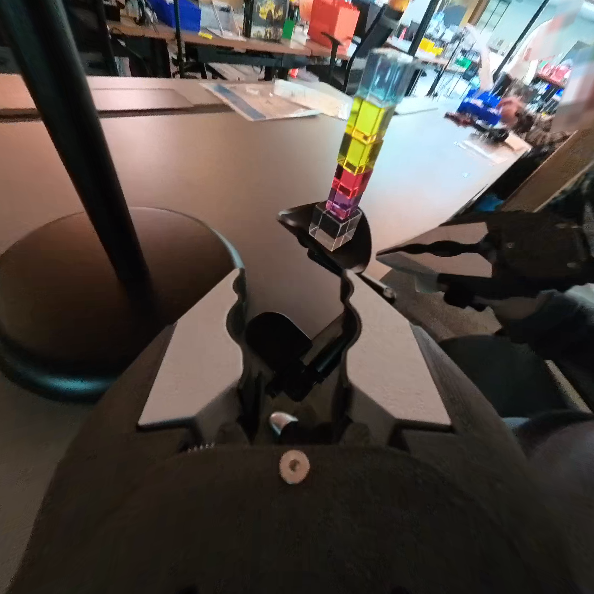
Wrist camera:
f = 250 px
Which has the lower depth value, the pale table at pixel (225, 180) or the point at (107, 270)? Answer in a sentence.
The point at (107, 270) is closer to the camera.
Which has the lower depth value, the point at (405, 329) or the point at (458, 329)? Answer in a sentence.
The point at (405, 329) is closer to the camera.
Which has the lower depth value, the point at (271, 407) or the point at (104, 289)? Answer in a sentence.
The point at (104, 289) is closer to the camera.
Which has the lower depth value, the point at (205, 159) or the point at (335, 84)? Answer in a sentence.
The point at (205, 159) is closer to the camera.
Please estimate how far the point at (104, 289) lies from the pale table at pixel (225, 180). Report lengths in inches. Tell me briefly.
Best guess: 11.7 inches.
Let me check the distance from the point at (107, 270) to the point at (405, 329). Report lengths in inches. Tell me briefly.
About 11.3 inches apart.
The point at (205, 159) from the point at (458, 329), distance (inches)? Answer in a sentence.
I get 66.0 inches.
